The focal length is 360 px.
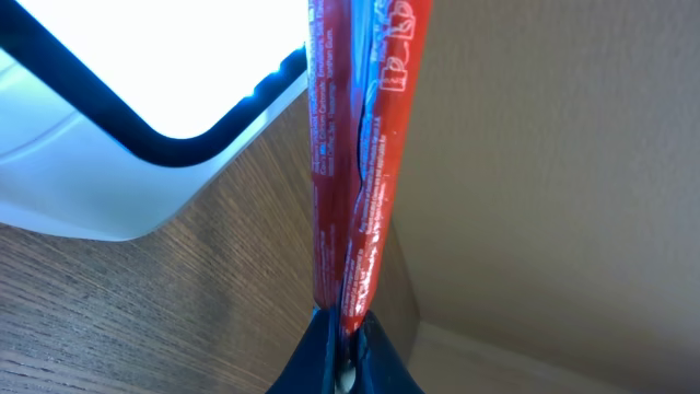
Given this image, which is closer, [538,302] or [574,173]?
[574,173]

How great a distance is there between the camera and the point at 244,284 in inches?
8.41

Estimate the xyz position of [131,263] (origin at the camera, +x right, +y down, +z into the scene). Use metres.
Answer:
(-0.089, 0.028, 0.146)

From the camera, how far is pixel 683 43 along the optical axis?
6.78 inches

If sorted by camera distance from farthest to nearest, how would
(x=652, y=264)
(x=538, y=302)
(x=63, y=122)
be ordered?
1. (x=538, y=302)
2. (x=652, y=264)
3. (x=63, y=122)

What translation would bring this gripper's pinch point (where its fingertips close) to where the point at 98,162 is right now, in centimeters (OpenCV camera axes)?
(-5.0, -4.2, -2.3)

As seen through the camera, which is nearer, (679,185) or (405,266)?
(679,185)

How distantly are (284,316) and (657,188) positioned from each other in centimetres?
27.9

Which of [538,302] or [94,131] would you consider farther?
[538,302]

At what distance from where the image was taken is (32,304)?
0.117m

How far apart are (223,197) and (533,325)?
51.4 cm

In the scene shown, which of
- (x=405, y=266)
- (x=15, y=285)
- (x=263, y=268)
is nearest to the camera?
(x=15, y=285)

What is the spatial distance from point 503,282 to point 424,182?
0.203 meters

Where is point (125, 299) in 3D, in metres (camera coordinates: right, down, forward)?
(-0.092, 0.043, 0.146)

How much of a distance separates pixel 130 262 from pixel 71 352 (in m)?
0.037

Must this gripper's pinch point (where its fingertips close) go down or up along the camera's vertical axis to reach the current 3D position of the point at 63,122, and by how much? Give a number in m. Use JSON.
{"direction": "up", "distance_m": 0.048}

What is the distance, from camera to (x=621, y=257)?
0.316m

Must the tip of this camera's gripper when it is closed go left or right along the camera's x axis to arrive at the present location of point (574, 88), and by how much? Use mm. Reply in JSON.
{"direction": "right", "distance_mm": 137}

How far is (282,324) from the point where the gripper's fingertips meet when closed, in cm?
18.2

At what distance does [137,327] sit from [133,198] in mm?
99

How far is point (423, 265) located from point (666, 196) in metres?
0.302

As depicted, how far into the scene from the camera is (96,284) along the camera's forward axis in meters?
0.135

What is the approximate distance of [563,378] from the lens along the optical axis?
627 millimetres

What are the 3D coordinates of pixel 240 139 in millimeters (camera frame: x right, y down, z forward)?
(-29, -16, 98)

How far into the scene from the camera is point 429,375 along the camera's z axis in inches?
27.32

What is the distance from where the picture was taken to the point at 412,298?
0.636m

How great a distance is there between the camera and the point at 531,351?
2.028 ft
